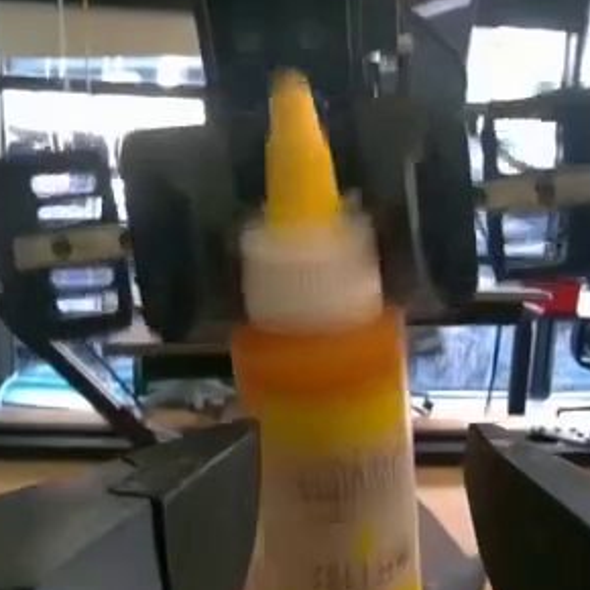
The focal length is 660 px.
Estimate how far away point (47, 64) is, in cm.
335.4
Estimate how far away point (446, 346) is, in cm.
329.4
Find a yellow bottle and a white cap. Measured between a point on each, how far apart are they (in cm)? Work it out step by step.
Yellow bottle: at (322, 336), depth ≈ 11.7 cm
White cap: at (312, 283), depth ≈ 11.3 cm
Gap across the image ≈ 0.9 cm
Depth gap = 11.7 − 11.3 = 0.4 cm
Distance = √(gap across the image² + depth gap²) = √(0.9² + 0.4²) = 1.0 cm
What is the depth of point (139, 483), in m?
0.074
